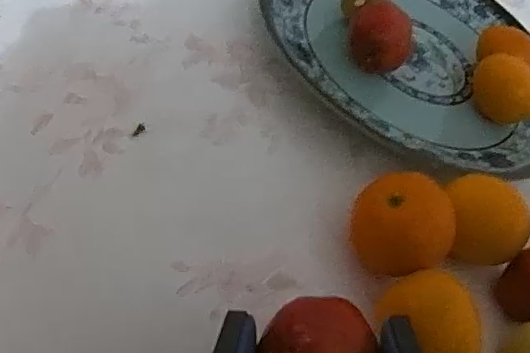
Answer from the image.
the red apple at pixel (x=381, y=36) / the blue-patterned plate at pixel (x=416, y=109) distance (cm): 3.8
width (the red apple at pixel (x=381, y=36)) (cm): 2.8
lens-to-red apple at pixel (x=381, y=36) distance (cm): 20.5
